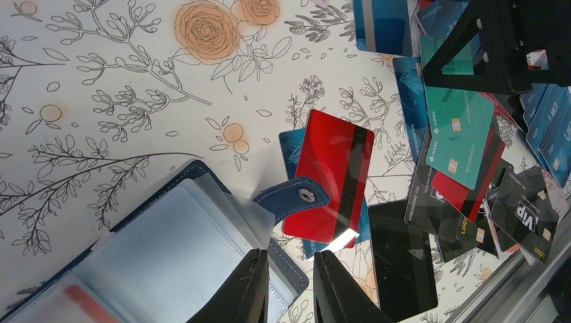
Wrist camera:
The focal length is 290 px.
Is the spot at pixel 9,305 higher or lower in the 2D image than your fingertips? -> Lower.
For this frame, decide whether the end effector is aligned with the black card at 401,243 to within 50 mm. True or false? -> False.
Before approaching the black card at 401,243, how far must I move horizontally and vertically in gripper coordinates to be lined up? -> Right by 82 mm, down by 75 mm.
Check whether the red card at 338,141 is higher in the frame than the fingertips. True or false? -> True.
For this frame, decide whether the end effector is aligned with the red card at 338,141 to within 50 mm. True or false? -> True.
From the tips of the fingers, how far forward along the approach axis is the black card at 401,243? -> Roughly 98 mm.
